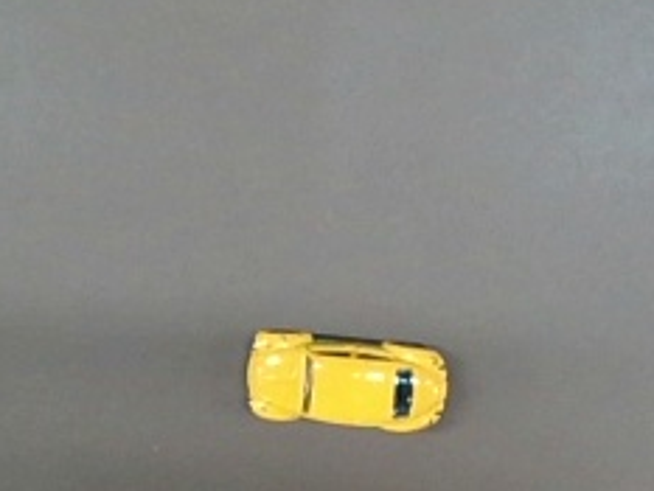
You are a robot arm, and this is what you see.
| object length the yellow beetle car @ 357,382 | 105 mm |
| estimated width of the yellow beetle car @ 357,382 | 44 mm |
